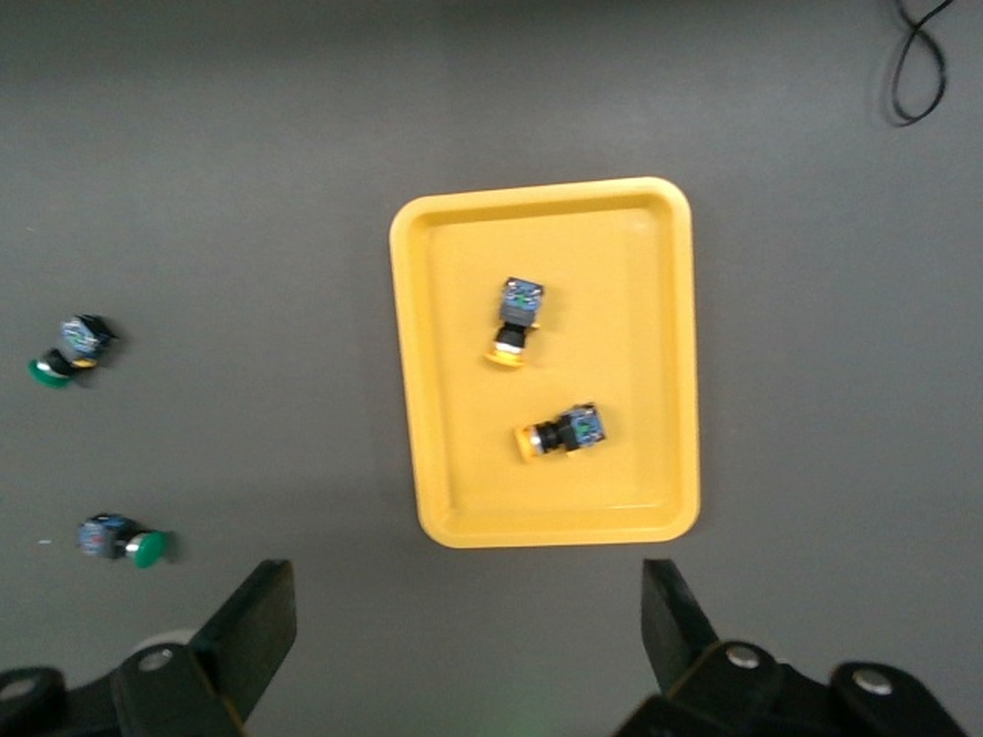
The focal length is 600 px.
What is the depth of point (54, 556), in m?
0.666
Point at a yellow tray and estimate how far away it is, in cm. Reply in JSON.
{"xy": [605, 244], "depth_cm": 54.8}
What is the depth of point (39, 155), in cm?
59.4
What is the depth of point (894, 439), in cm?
55.2
